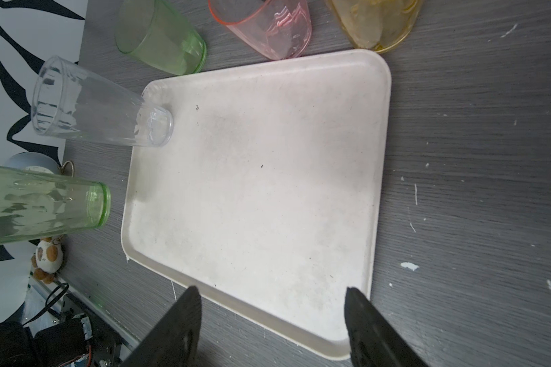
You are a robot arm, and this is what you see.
[request] Is it a move to the right to line the TCP up with the tray seen at <251, 203>?
[reply] Nope
[request] Which direction and how far sideways to align the fingertips with the tall green tumbler seen at <157, 36> (inches)? Round it. Count right as positive.
[reply] -6
[request] Along the line the hand is pointing, how far ahead of the fingertips does the tray seen at <251, 203> lie (inches)? Round it.
[reply] 6
[request] remaining gripper advance to the tall green tumbler seen at <157, 36> (inches)? Round it.
[reply] 9
